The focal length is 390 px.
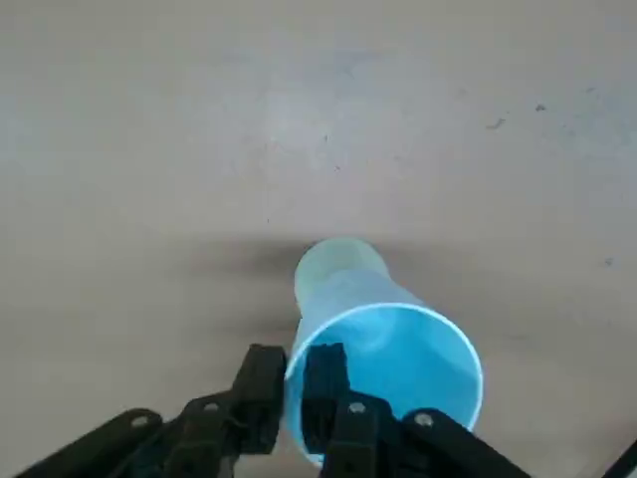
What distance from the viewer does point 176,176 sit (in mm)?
290

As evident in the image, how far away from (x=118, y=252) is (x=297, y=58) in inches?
7.86

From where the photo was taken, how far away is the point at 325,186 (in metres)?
0.29

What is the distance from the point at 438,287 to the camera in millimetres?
308

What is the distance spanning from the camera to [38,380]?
31.0cm

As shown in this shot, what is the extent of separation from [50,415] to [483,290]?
369mm

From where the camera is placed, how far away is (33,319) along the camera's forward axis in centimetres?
30.3

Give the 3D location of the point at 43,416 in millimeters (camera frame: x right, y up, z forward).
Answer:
(-229, -143, 314)

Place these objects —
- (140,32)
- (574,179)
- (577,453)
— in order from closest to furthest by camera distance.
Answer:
1. (140,32)
2. (574,179)
3. (577,453)

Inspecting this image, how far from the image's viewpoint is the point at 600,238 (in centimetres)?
30.6

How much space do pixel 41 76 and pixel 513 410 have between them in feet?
1.49

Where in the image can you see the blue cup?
[383,359]

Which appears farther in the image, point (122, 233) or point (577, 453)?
point (577, 453)

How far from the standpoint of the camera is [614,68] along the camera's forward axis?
0.29 metres

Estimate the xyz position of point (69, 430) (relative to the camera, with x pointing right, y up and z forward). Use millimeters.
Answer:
(-210, -156, 317)

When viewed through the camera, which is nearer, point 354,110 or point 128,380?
point 354,110

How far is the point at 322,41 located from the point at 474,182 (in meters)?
0.15

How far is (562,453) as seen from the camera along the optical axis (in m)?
0.33
